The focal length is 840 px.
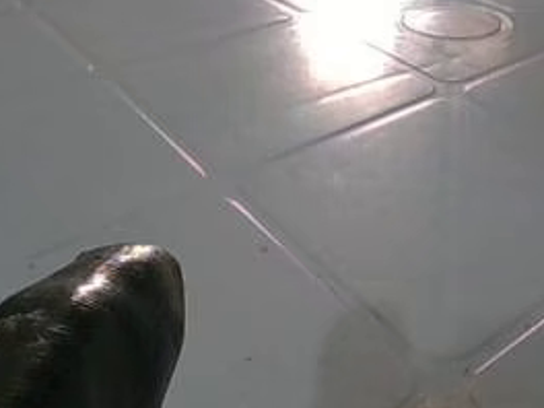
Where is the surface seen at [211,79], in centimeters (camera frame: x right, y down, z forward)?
(-2.5, -5.2, 36.1)

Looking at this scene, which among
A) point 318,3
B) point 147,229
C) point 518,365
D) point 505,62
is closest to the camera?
point 518,365

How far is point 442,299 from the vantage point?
21.6cm

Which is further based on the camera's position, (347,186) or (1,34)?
(1,34)

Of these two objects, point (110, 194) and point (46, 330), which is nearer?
point (46, 330)

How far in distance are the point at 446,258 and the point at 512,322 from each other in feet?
0.107

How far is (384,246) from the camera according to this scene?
0.240 meters

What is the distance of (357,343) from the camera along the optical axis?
0.666 ft

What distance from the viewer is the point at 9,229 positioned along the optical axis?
0.263 meters

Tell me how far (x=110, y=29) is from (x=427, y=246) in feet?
0.792

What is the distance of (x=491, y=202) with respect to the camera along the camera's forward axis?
10.14 inches

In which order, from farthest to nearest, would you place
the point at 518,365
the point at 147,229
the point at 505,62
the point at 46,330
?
1. the point at 505,62
2. the point at 147,229
3. the point at 518,365
4. the point at 46,330

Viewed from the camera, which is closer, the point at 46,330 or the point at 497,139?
the point at 46,330

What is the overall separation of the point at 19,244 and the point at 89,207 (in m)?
0.026

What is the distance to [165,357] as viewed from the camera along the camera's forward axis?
10.3 centimetres

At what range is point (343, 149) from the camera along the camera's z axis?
29.8 centimetres

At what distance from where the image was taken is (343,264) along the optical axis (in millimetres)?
234

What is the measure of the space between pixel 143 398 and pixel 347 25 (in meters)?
0.343

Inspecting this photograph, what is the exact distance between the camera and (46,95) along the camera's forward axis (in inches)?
13.93

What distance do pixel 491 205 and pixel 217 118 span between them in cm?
11.7

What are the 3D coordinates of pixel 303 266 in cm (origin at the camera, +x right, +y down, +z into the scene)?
(0.9, 1.8, 23.4)

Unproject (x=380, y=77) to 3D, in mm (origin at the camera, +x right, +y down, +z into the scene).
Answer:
(46, -53, 356)

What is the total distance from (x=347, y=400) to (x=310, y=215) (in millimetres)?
83
